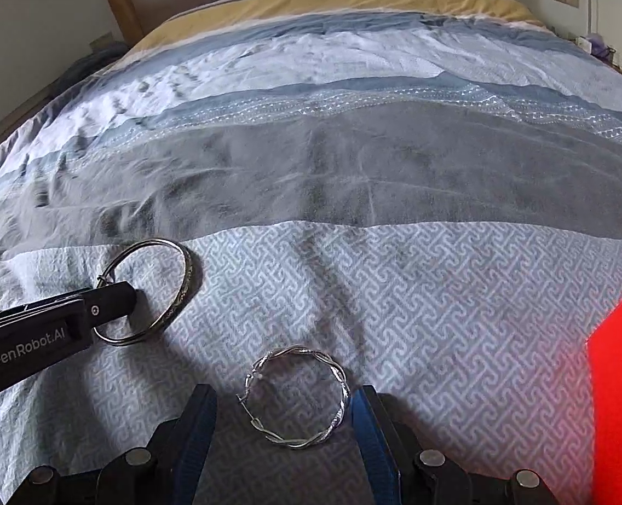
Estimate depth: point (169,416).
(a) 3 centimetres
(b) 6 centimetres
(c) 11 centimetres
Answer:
(c) 11 centimetres
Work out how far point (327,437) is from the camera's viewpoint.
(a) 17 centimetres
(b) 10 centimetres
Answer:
(b) 10 centimetres
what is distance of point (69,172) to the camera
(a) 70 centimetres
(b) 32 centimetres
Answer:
(b) 32 centimetres
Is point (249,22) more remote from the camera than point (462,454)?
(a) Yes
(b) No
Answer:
(a) Yes
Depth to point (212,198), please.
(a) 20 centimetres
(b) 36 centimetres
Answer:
(a) 20 centimetres
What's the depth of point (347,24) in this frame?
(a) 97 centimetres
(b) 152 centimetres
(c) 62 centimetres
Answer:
(c) 62 centimetres
